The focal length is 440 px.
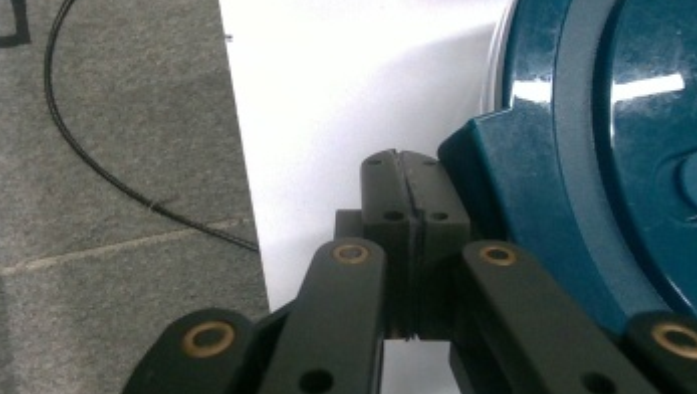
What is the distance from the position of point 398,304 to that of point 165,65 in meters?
0.85

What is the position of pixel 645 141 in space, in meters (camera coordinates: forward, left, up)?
(0.096, -0.068, 0.013)

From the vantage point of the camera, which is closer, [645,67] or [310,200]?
[645,67]

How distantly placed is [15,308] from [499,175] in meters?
0.89

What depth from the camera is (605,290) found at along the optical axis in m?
0.09

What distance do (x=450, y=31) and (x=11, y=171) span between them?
0.88 metres

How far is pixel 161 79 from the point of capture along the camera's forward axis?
0.81m

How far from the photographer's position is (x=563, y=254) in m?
0.09

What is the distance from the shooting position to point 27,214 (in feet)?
2.52

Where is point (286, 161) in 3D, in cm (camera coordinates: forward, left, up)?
(14.7, 2.1, 1.2)

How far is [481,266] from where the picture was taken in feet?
0.24

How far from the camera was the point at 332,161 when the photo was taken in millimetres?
147

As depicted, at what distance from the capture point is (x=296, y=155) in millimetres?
147

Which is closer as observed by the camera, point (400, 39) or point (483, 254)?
point (483, 254)

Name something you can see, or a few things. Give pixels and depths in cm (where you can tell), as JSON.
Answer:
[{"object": "black cable", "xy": [109, 175]}, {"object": "teal container", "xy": [647, 159], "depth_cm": 9.5}]

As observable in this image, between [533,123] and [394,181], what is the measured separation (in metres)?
0.04

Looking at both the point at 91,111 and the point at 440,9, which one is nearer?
the point at 440,9

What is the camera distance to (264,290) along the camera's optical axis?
0.77 meters
